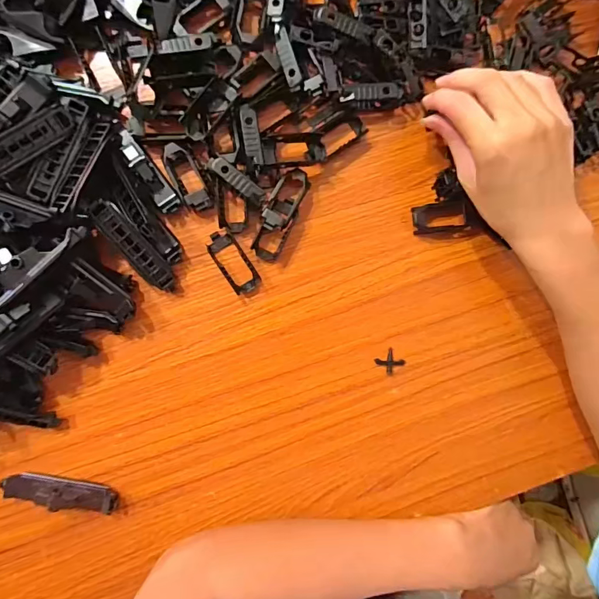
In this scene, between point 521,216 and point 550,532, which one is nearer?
point 521,216

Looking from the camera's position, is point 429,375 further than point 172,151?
Yes

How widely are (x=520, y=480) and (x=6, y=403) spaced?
39.4cm

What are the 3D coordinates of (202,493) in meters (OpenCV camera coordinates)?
(-0.074, 0.149, 0.321)

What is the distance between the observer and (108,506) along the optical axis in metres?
0.302

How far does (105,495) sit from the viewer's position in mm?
303

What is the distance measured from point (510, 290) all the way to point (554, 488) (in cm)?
92.0

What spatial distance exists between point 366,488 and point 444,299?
16.3 cm

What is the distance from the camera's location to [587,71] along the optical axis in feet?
1.127

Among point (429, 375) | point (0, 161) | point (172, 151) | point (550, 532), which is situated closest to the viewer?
point (0, 161)

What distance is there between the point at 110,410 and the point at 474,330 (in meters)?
0.289

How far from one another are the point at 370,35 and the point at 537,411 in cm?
32.5

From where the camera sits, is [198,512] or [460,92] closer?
[460,92]

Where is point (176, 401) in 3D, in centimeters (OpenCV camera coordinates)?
(-9.3, 7.7, 31.7)

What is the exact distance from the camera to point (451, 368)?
338 millimetres

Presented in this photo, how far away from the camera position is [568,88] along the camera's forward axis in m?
0.349

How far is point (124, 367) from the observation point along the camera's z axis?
31.4cm

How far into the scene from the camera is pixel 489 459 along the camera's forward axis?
0.342m

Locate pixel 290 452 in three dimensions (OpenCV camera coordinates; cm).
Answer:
(-0.7, 11.9, 32.7)

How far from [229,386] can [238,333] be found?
0.042 m

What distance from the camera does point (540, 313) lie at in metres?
0.343

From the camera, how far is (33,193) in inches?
11.00

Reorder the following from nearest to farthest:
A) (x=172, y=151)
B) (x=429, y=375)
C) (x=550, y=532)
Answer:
1. (x=172, y=151)
2. (x=429, y=375)
3. (x=550, y=532)
